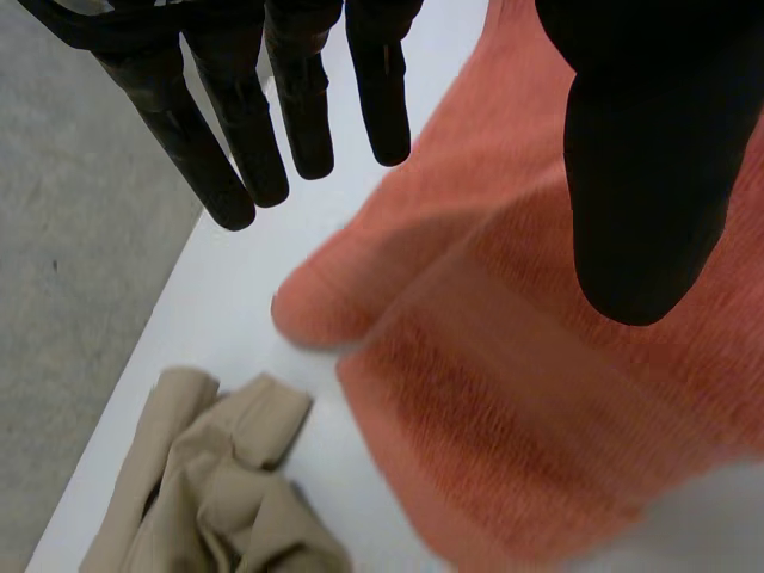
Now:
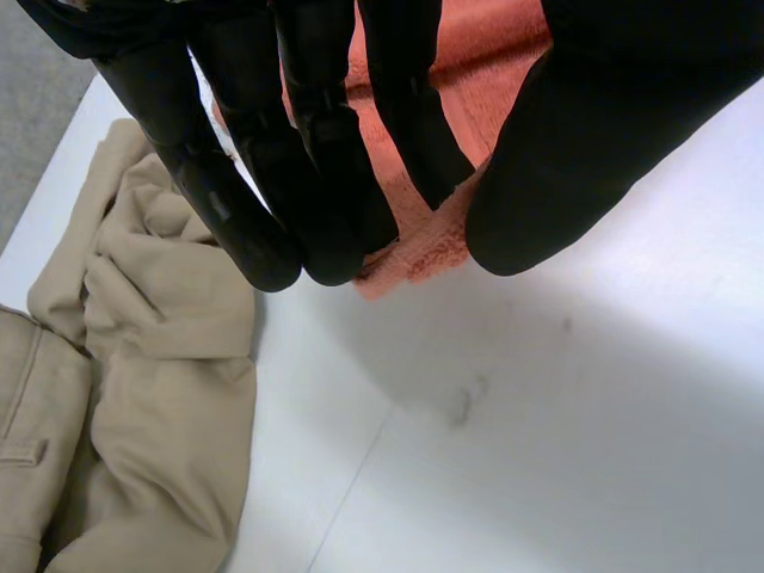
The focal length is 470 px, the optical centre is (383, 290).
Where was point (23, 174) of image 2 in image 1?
[84, 413]
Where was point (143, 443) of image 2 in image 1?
out of view
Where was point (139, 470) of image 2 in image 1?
out of view
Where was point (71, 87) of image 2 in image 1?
[135, 313]
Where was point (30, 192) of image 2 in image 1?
[90, 431]
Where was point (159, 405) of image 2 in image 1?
out of view
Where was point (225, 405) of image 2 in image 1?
out of view
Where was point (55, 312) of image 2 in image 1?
out of view
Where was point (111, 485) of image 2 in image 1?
out of view
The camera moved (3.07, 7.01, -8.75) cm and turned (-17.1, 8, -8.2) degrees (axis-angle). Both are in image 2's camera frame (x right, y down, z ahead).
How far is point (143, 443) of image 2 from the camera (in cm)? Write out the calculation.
Same point in image 1: out of view, so can't triangulate
Depth by eye ≈ 24.2 cm
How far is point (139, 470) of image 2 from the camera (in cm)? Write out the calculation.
Same point in image 1: out of view, so can't triangulate
Depth by eye ≈ 23.8 cm
